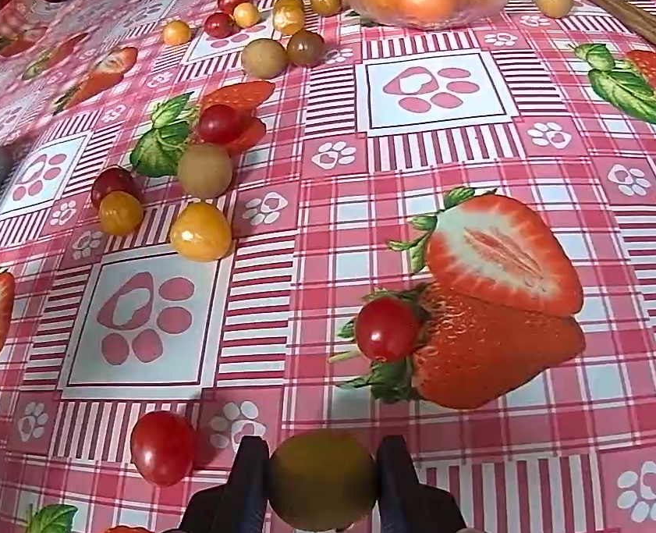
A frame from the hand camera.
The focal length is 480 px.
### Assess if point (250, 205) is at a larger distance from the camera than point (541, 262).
Yes.

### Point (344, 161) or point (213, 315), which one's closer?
Point (213, 315).

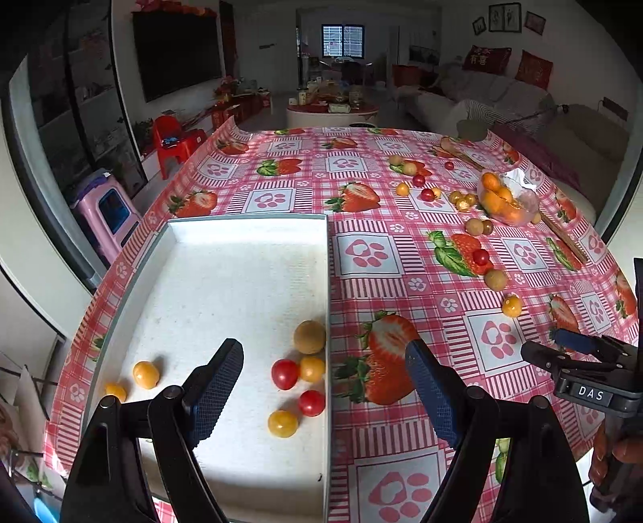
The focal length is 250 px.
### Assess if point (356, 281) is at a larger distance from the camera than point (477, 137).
No.

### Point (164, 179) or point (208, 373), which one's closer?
Point (208, 373).

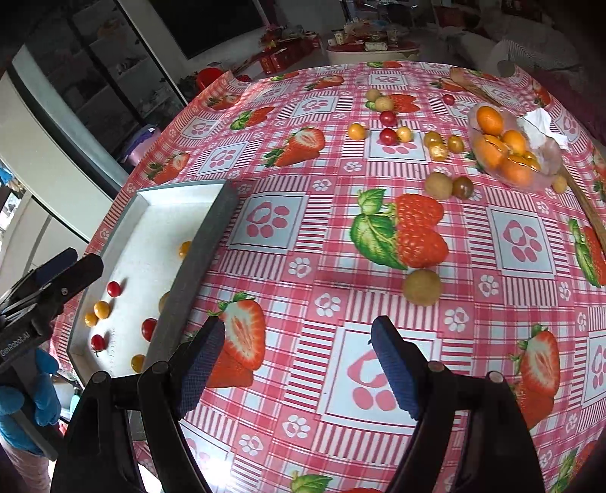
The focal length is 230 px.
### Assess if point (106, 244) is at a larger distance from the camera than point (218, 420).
Yes.

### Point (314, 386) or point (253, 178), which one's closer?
Point (314, 386).

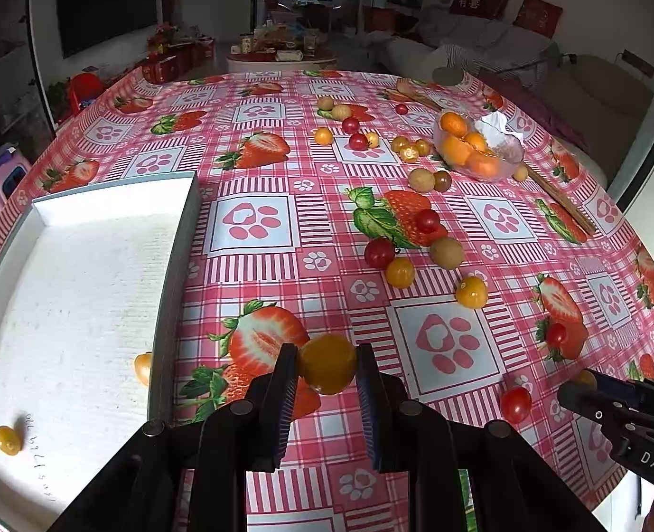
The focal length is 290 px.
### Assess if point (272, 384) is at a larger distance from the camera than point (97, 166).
No.

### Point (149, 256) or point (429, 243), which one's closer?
Point (149, 256).

